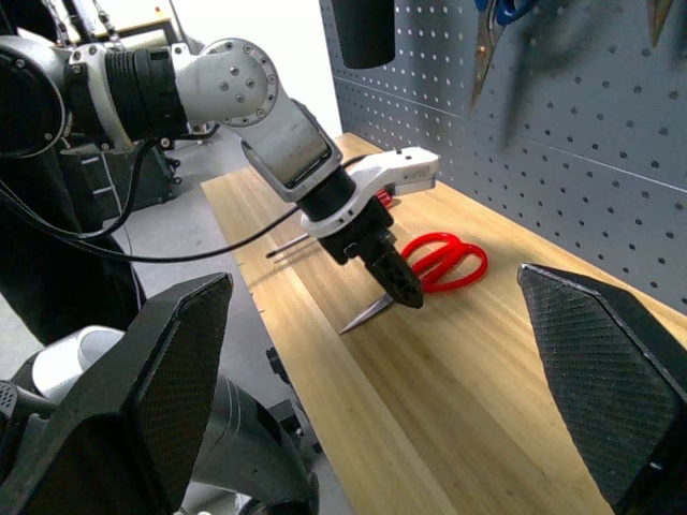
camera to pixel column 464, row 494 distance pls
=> 25.3 cm.
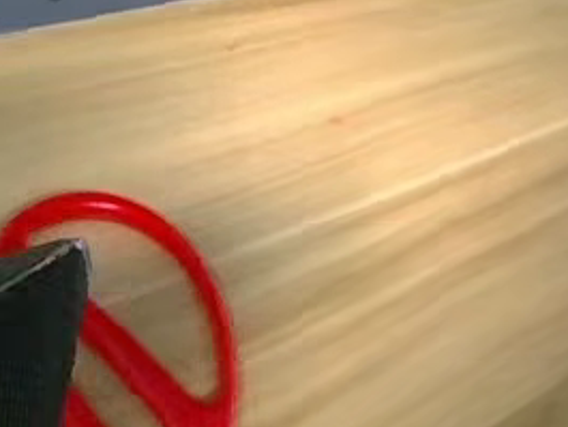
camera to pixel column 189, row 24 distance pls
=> 29.8 cm.
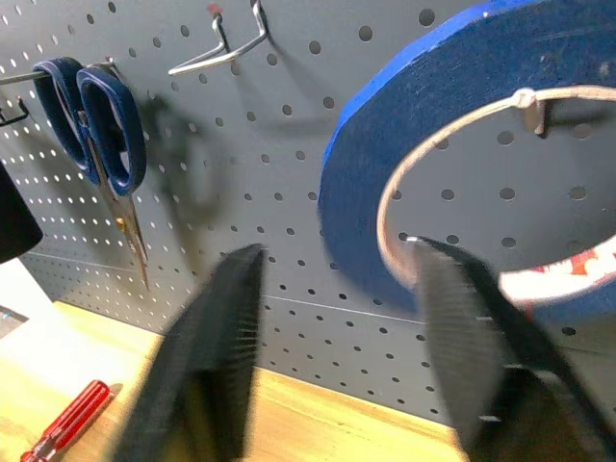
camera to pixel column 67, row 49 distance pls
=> 25.0 cm.
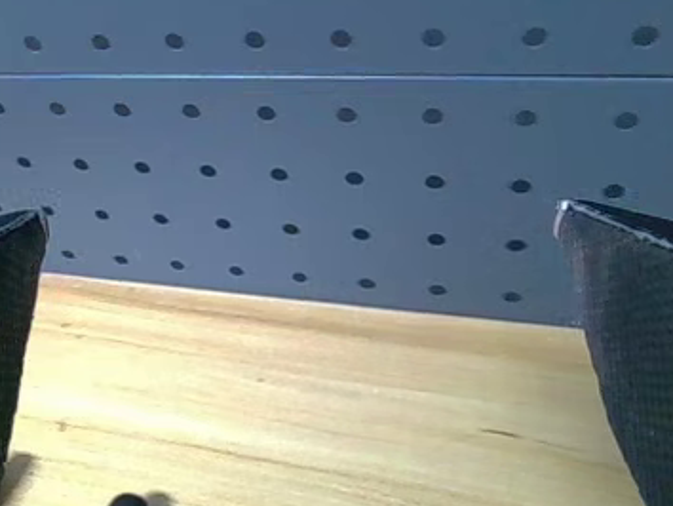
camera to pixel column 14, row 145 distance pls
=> 25.1 cm.
